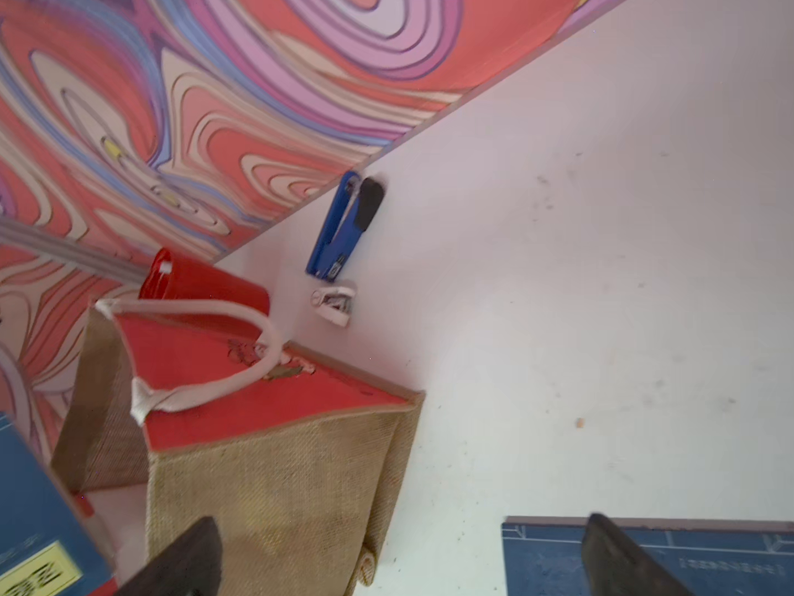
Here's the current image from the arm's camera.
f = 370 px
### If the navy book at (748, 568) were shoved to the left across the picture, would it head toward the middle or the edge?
the middle

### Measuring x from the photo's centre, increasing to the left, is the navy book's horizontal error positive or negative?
negative

